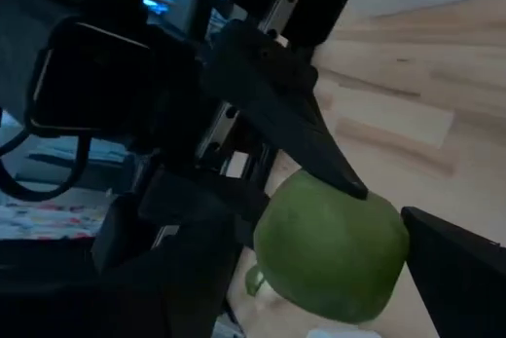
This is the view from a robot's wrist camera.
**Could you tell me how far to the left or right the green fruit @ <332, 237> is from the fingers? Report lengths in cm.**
0.2 right

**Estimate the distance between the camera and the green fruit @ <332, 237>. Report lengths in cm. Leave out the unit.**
9.6

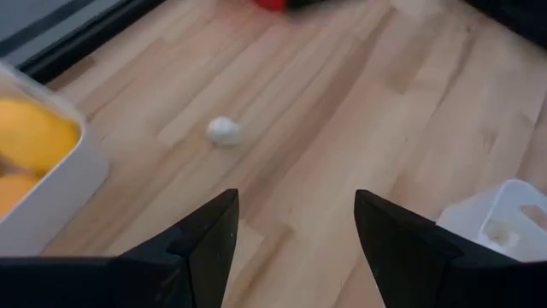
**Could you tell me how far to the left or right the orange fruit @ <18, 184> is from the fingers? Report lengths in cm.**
20.7 left

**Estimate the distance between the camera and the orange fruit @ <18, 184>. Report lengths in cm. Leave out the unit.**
21.0

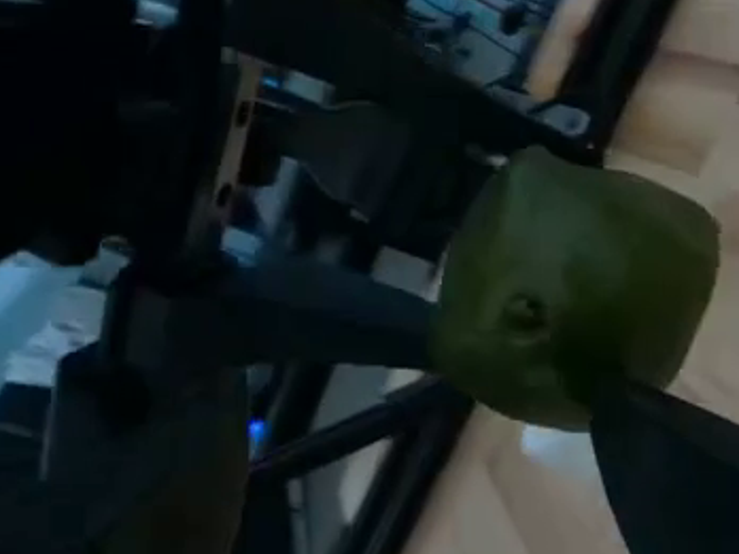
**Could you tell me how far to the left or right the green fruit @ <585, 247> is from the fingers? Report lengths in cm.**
2.8 right

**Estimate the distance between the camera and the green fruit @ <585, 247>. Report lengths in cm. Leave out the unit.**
12.0

